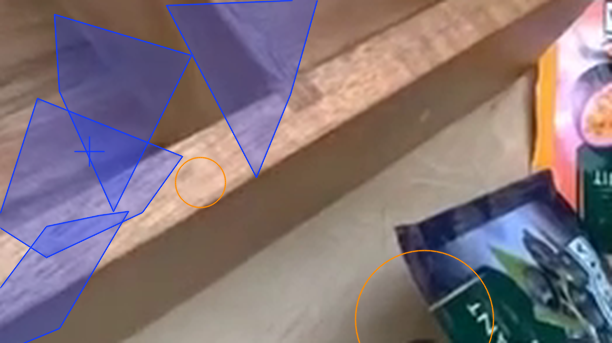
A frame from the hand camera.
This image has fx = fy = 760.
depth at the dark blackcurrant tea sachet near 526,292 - 126 millimeters
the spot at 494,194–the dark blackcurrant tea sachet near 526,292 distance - 21 millimeters
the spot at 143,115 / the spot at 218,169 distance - 48 millimeters
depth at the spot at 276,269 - 135 millimeters
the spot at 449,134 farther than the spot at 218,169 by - 74 millimeters
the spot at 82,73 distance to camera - 132 millimeters
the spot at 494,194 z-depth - 139 millimeters
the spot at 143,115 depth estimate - 131 millimeters
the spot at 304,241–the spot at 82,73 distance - 47 millimeters
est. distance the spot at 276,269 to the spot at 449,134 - 51 millimeters
